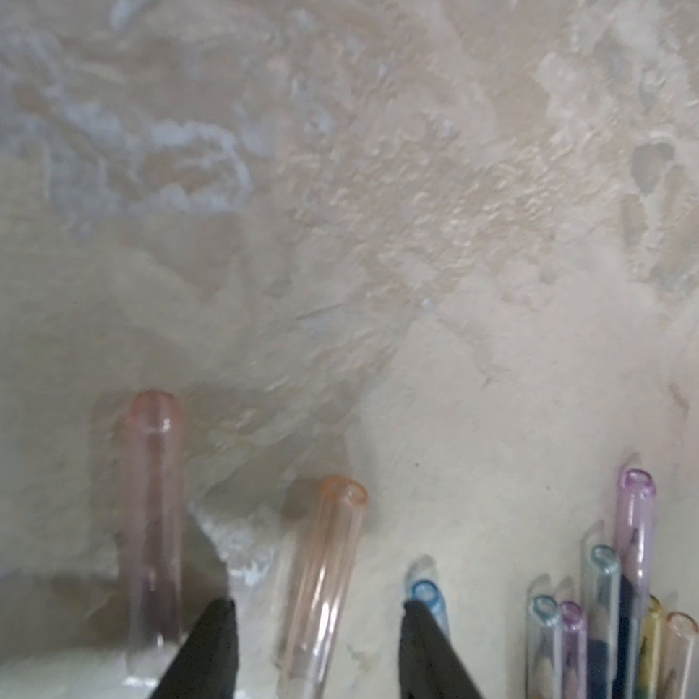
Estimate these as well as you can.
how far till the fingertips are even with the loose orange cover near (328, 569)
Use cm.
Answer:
1.2 cm
